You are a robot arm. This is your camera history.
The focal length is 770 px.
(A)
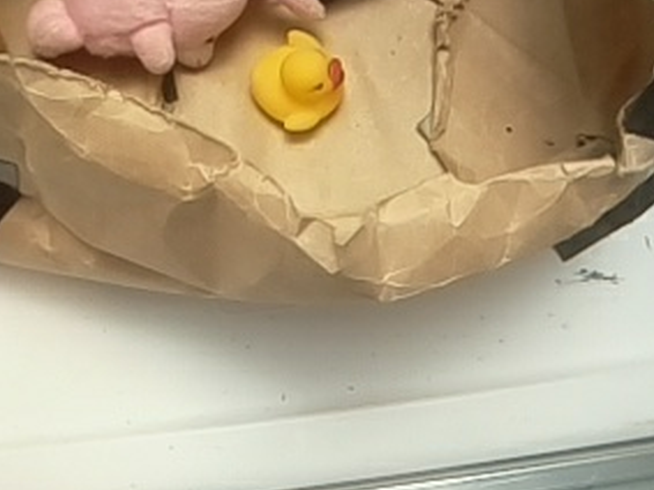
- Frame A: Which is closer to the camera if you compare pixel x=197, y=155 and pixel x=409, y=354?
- Pixel x=197, y=155.
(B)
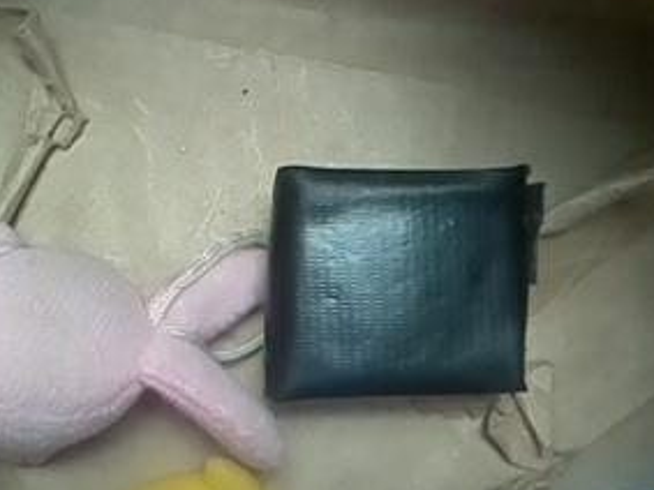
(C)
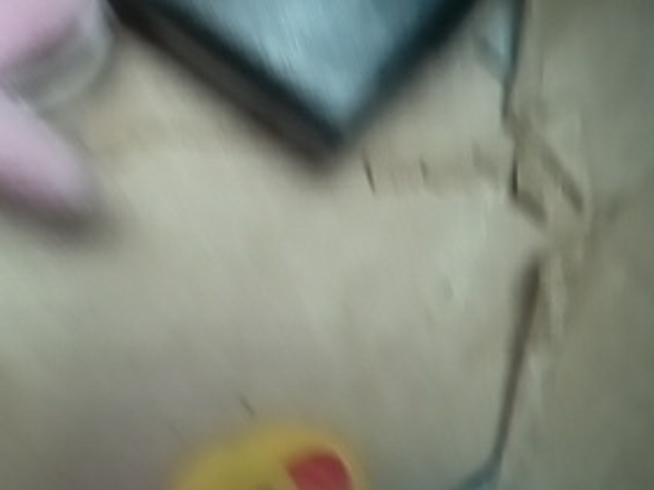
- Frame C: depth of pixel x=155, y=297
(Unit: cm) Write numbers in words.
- Thirteen centimetres.
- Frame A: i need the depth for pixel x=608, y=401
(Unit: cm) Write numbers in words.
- Thirty centimetres.
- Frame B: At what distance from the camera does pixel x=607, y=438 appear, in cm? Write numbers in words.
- Sixteen centimetres.
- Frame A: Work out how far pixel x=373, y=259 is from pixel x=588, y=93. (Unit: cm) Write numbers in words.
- Sixteen centimetres.
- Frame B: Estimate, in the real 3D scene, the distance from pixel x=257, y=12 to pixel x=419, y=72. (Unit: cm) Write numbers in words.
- Four centimetres.
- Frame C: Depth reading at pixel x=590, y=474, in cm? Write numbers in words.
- Fourteen centimetres.
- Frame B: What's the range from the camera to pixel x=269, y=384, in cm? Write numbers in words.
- Fourteen centimetres.
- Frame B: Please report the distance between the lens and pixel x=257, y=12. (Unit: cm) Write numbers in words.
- Seventeen centimetres.
